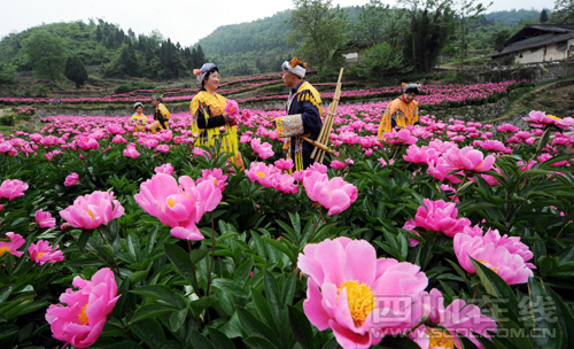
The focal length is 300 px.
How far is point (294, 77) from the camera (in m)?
3.029
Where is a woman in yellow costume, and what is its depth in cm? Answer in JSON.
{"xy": [212, 115], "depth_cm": 307.4}
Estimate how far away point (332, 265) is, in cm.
87.2
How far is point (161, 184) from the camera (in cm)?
101.8
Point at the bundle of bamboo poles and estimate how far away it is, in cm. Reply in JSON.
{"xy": [326, 125], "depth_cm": 292.5}
